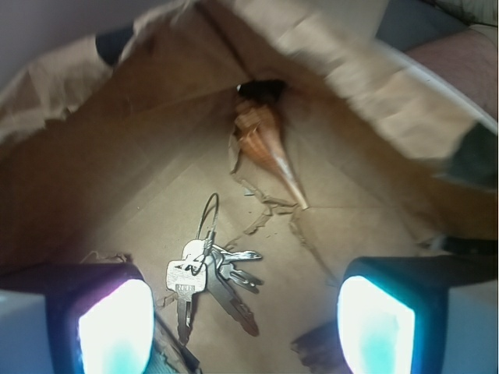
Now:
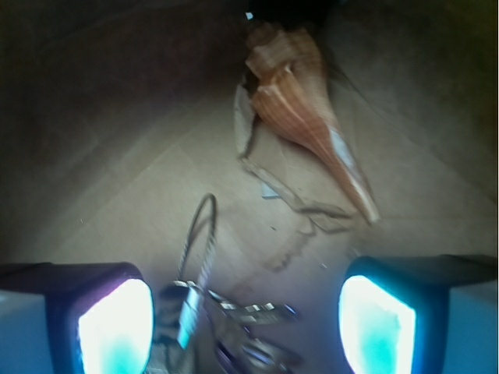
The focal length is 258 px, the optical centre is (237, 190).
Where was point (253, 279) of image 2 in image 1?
[238, 239]
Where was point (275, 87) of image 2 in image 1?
[249, 139]
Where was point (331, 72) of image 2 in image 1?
[285, 124]
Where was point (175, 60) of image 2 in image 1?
[194, 113]
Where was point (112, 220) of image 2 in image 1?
[158, 207]
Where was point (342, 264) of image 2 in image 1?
[286, 232]
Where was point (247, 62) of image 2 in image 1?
[235, 121]
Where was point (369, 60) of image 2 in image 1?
[306, 117]
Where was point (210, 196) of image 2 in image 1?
[215, 194]
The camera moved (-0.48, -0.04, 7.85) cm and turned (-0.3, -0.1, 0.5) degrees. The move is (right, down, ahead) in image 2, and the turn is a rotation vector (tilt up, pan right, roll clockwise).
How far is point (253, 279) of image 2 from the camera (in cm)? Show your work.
Match in image 1: (238, 239)
Lens distortion: small
With the camera's turn undone = (238, 239) rotated by (0.3, 0.1, -0.5) degrees = (239, 238)
Disparity in y = 238 − 279 = -41 px
Pixels from centre = 238 − 190 = 48 px
Depth = (focal length × move down − pixels from centre × move ahead) / disparity = (258 × (-0.04) − 48 × 7.85) / (-41) = (-10.32 − 376.8) / (-41) = -387.12 / (-41) = 9.4 cm
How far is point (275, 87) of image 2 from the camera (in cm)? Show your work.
Match in image 1: (249, 139)
Lens distortion: small
With the camera's turn undone = (249, 139) rotated by (0.3, 0.1, -0.5) degrees = (249, 137)
Disparity in y = 137 − 87 = 50 px
Pixels from centre = 137 − 190 = -53 px
Depth = (focal length × move down − pixels from centre × move ahead) / disparity = (258 × (-0.04) − (-53) × 7.85) / 50 = (-10.32 − (-416.05)) / 50 = 405.73 / 50 = 8.1 cm
